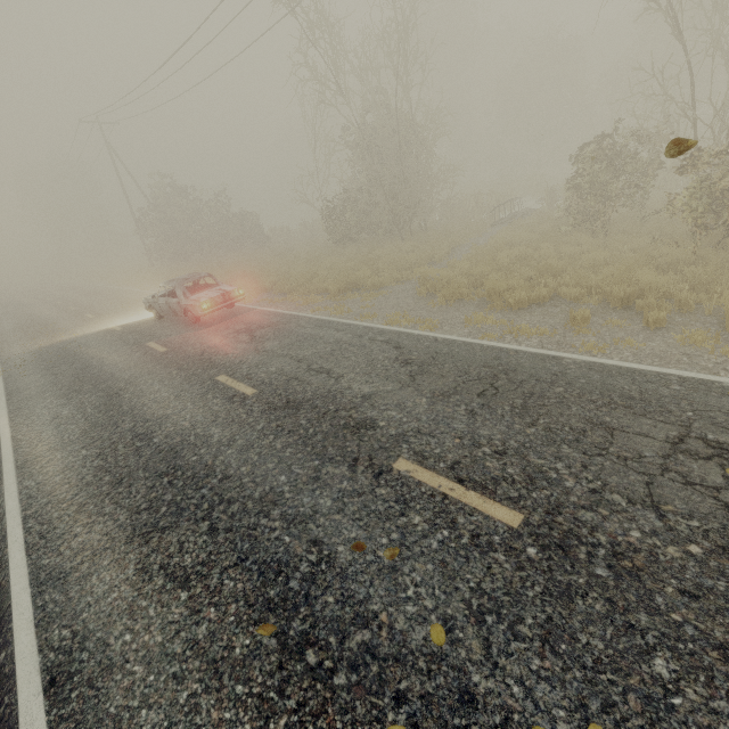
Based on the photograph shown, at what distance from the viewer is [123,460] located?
5684 mm

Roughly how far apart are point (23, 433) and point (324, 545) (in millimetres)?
7610

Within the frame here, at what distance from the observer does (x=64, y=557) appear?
13.8 feet

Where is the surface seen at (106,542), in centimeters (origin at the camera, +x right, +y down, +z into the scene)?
(-300, 207, 424)

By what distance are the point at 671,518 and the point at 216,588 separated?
4.10m

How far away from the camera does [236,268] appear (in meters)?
22.4

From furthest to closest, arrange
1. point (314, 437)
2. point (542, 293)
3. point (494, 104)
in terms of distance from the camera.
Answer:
1. point (494, 104)
2. point (542, 293)
3. point (314, 437)

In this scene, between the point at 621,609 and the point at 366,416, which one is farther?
the point at 366,416

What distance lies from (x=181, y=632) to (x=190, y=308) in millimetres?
10396

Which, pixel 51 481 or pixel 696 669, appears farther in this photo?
pixel 51 481

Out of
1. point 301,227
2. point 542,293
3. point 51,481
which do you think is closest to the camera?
point 51,481

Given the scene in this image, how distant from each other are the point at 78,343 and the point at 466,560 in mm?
15071

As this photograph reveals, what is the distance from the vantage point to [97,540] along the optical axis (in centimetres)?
431

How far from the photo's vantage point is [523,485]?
3.73 meters

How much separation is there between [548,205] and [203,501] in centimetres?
2320

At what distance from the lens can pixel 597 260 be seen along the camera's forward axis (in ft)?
32.9

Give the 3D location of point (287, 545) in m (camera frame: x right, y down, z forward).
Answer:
(-0.77, 1.81, 3.66)

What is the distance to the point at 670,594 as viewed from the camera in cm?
263

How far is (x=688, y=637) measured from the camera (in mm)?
2393

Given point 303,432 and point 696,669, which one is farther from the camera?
point 303,432

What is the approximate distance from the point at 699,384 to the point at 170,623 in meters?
6.62

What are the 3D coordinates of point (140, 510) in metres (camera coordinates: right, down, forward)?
(-2.82, 1.84, 4.59)
